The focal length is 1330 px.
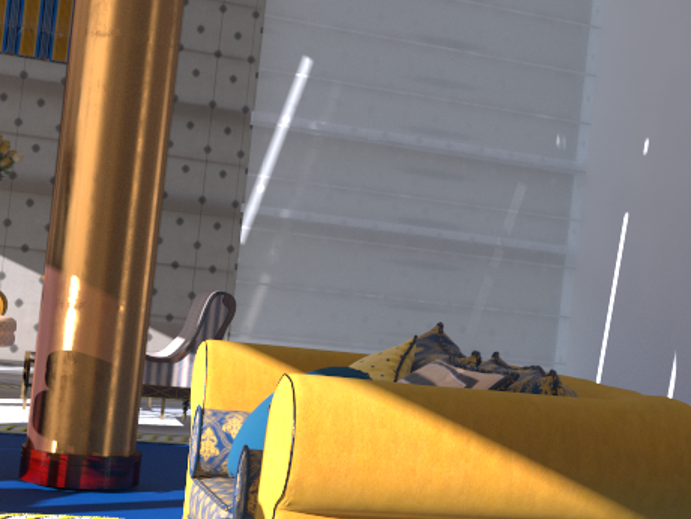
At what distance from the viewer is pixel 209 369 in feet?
13.8

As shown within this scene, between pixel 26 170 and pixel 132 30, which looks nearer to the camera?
pixel 132 30

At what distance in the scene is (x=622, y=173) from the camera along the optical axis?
41.8 feet

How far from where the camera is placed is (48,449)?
6350 millimetres

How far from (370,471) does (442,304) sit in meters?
10.6

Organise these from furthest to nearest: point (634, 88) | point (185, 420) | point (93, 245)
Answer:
1. point (634, 88)
2. point (185, 420)
3. point (93, 245)

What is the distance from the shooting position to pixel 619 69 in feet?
43.0

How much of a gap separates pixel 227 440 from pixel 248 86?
9256 mm

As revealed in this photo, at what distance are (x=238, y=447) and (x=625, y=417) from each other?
1.15m

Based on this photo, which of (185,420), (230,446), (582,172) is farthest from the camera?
(582,172)

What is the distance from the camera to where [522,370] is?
3357mm

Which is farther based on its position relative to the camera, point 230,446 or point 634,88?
point 634,88

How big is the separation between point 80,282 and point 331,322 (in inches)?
264

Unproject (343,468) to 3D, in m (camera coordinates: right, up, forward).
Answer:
(0.00, -0.42, 2.70)

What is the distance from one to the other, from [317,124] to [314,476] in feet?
34.1

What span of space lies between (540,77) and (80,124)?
25.8ft

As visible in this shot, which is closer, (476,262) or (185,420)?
(185,420)

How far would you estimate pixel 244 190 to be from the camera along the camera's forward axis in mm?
13019

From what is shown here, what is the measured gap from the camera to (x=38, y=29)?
12356 mm

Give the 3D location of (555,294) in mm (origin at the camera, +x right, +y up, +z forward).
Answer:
(2142, -351, 13522)

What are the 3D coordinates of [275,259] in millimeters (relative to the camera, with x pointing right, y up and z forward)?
(-648, -4, 12843)

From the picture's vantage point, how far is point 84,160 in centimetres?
639

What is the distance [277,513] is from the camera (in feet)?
9.21
